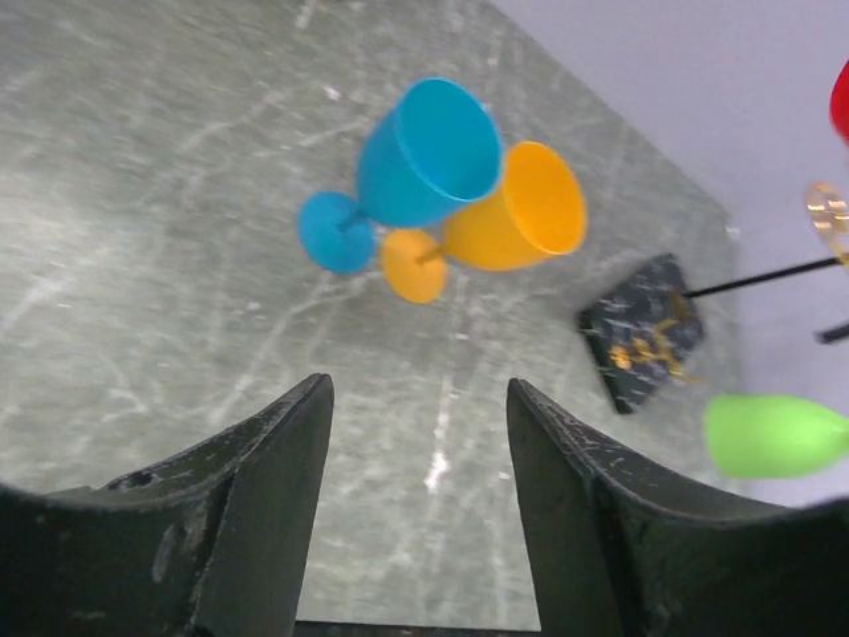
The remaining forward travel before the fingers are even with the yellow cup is 19.9 cm.
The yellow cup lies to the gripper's right.
